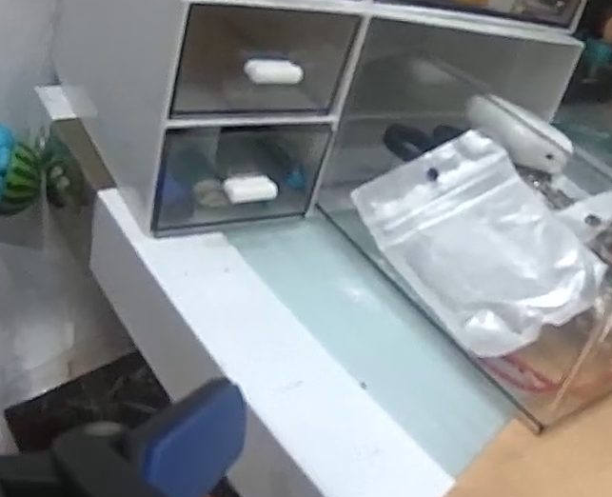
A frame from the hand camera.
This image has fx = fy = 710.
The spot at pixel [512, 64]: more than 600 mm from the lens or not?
No.

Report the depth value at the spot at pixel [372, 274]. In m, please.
0.284 m.

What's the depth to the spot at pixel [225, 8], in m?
0.230 m.

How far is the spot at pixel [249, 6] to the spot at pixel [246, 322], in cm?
10.8 cm.

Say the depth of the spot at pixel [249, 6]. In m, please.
0.232 m.

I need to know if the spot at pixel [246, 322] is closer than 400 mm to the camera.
Yes.

